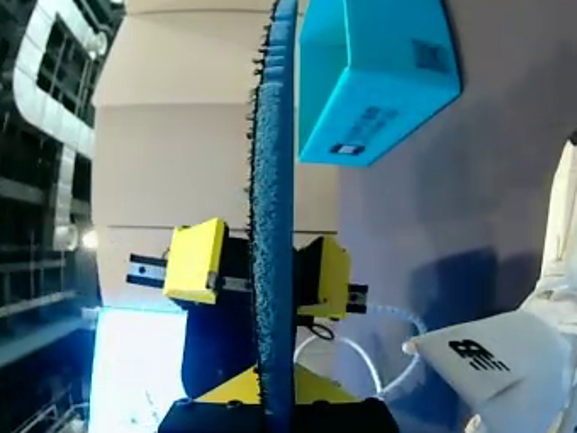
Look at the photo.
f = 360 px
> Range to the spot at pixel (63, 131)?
The spot at pixel (63, 131) sits about 546.9 cm away.
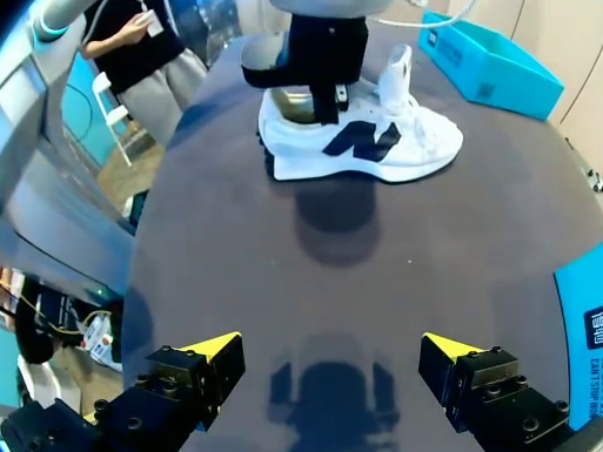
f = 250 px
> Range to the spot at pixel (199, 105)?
The spot at pixel (199, 105) sits about 49.7 cm away.
